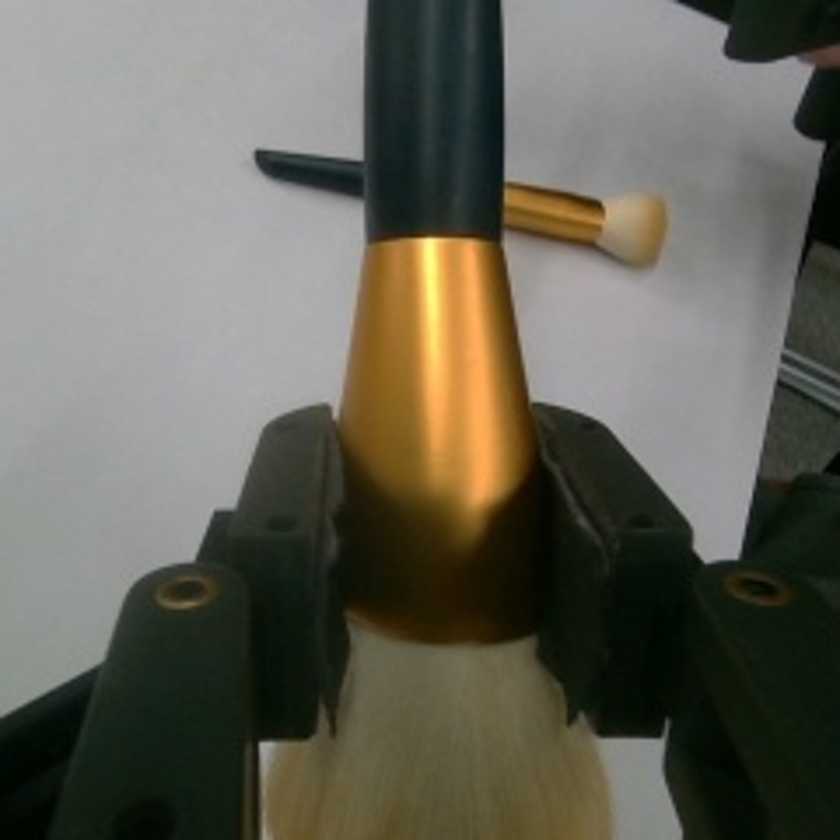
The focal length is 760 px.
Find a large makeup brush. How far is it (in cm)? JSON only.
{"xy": [453, 761], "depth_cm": 7.8}
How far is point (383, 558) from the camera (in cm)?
8.0
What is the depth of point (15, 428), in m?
0.22
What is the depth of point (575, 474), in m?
0.08
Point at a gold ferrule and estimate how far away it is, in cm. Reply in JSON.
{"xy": [435, 432], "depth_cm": 7.8}
